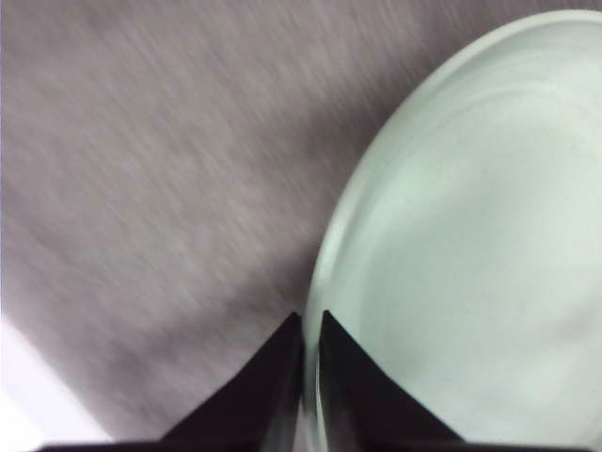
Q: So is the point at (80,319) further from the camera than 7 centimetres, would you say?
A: Yes.
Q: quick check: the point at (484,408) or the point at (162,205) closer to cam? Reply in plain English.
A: the point at (162,205)
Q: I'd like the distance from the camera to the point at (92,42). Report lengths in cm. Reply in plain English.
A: Looks like 13.1 centimetres.
